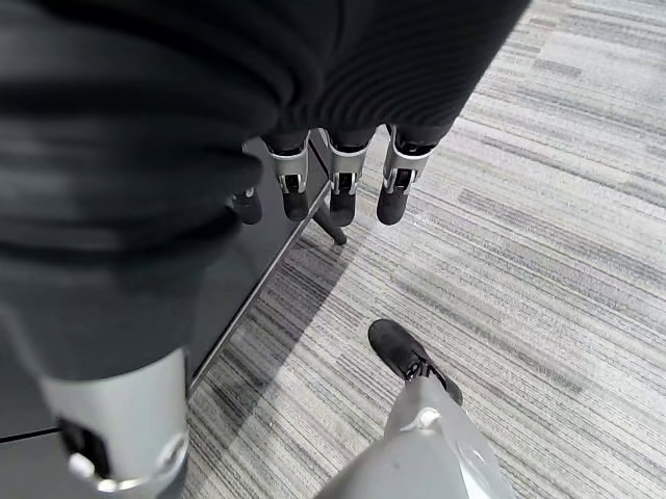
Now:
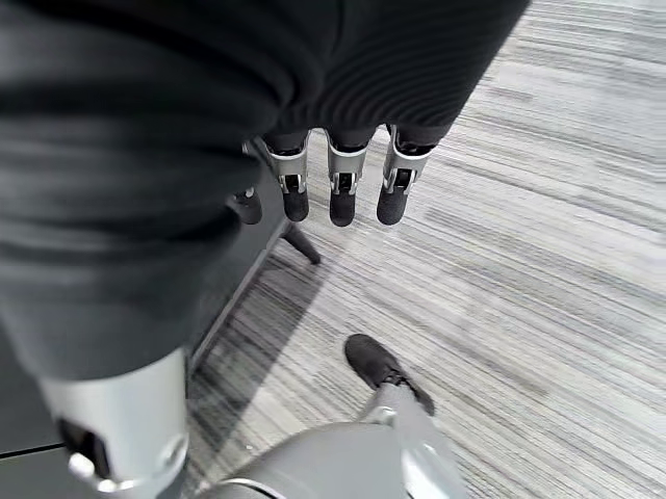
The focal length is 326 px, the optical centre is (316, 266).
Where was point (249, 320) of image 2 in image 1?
[271, 299]
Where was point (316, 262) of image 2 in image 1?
[342, 243]
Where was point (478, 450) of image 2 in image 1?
[504, 442]
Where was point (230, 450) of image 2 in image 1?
[252, 426]
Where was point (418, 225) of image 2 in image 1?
[451, 207]
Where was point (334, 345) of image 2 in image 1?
[358, 329]
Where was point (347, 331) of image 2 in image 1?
[371, 315]
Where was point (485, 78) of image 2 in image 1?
[531, 50]
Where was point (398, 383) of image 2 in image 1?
[427, 373]
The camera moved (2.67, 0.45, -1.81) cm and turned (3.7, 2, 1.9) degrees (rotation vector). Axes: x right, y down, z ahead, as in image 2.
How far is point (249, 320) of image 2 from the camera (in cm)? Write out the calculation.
Match in image 1: (271, 299)
Lens distortion: small
Corrected for the turn = (271, 299) rotated by (-3.7, -2, -1.9) degrees = (260, 322)
Parallax in x = 260 - 249 = 11 px
Pixels from centre = 260 - 316 = -56 px
Depth = (focal length · move right - pixels from centre · move ahead) / parallax = (326 · 2.67 - (-56) · (-1.81)) / 11 = (870.42 - 101.36) / 11 = 769.06 / 11 = 69.9 cm
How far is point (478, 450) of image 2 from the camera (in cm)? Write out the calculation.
Match in image 1: (504, 442)
Lens distortion: small
Corrected for the turn = (504, 442) rotated by (-3.7, -2, -1.9) degrees = (502, 460)
Parallax in x = 502 - 478 = 24 px
Pixels from centre = 502 - 316 = 186 px
Depth = (focal length · move right - pixels from centre · move ahead) / parallax = (326 · 2.67 - 186 · (-1.81)) / 24 = (870.42 - (-336.66)) / 24 = 1207.08 / 24 = 50.3 cm
